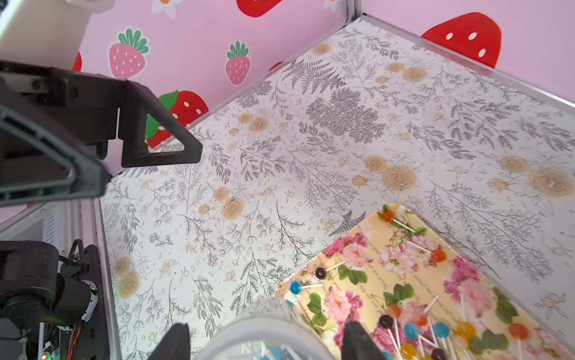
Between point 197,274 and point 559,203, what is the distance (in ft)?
1.574

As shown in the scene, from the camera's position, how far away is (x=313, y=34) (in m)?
0.711

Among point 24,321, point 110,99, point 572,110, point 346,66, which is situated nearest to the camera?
point 110,99

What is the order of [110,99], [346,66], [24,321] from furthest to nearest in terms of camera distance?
[346,66]
[24,321]
[110,99]

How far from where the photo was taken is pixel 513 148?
404 mm

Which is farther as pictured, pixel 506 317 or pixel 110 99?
pixel 506 317

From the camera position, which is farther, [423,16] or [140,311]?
[423,16]

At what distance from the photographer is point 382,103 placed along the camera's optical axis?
50.6cm

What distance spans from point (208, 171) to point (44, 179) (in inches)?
16.02

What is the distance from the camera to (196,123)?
61.2cm

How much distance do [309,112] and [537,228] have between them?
36.5 cm

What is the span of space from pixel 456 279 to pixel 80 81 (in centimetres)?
39.4

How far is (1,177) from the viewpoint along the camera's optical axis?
4.02 inches

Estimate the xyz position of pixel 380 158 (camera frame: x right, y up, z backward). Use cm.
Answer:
(14.6, 3.2, -44.2)

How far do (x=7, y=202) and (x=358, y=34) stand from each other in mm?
680

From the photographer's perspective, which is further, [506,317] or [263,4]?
[263,4]

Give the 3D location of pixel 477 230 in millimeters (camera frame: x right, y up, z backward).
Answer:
(235, -60, -354)

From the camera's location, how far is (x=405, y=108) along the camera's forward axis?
48.8cm

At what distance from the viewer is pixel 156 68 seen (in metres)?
0.549

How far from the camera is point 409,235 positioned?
364 millimetres

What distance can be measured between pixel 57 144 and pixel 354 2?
0.752 meters

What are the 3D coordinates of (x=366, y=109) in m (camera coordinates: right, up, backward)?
(0.141, 0.120, -0.509)

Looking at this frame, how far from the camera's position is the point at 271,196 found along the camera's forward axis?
1.467 ft
